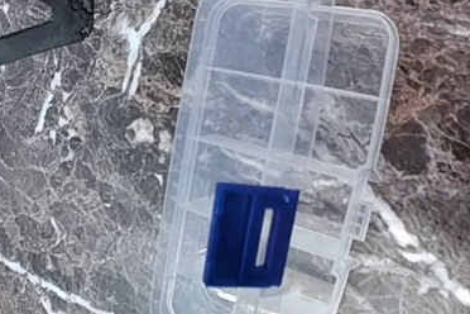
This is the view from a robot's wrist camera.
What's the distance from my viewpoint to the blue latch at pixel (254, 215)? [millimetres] Around 95 millimetres.
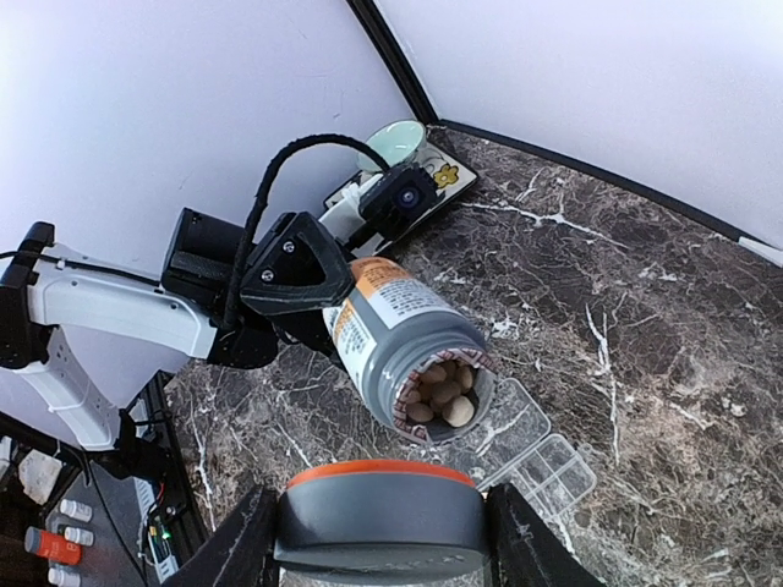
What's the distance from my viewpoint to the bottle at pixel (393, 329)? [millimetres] Around 153 millimetres.
